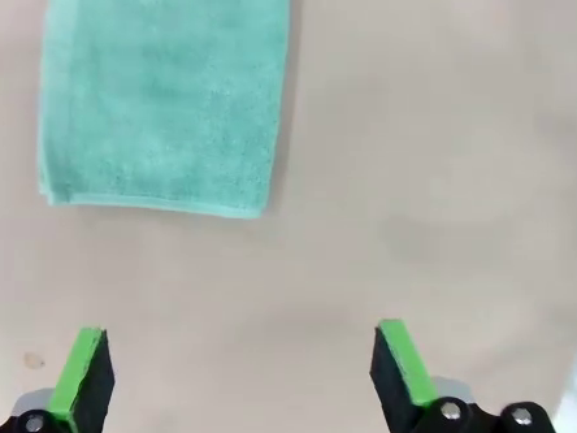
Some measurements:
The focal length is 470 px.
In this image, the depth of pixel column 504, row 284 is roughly 37 centimetres.
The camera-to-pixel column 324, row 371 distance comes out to 37 centimetres.
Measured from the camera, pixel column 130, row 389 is 36 centimetres away.
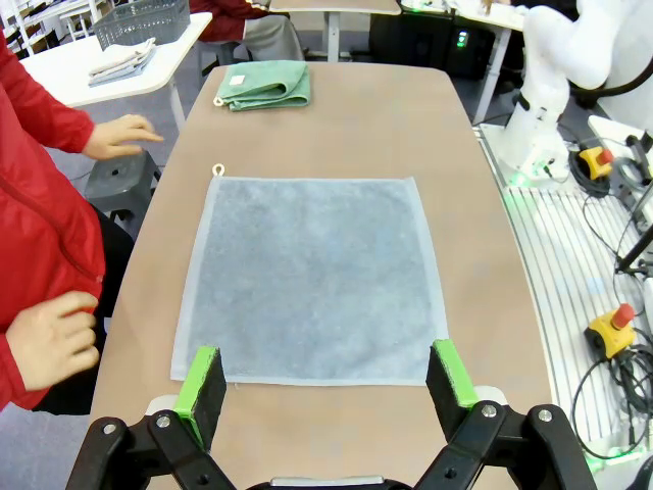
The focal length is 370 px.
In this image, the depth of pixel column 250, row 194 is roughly 59 centimetres.
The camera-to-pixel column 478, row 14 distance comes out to 146 centimetres.
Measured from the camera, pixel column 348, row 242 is 54 centimetres away.
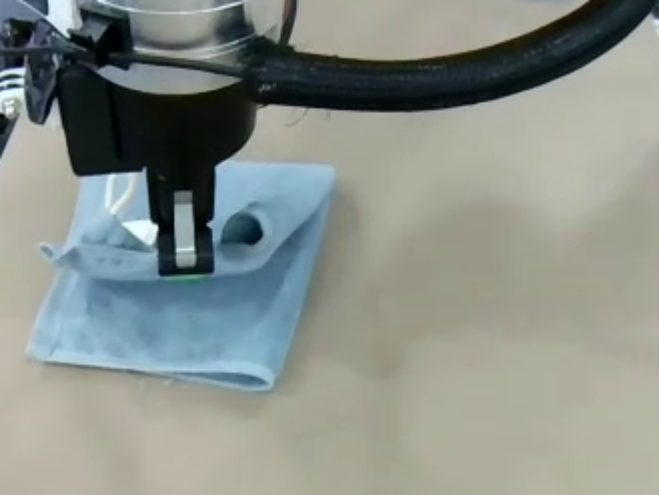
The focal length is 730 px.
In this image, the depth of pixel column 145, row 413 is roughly 45 centimetres.
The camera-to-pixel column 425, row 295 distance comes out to 50 centimetres.
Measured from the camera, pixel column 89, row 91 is 29 centimetres away.
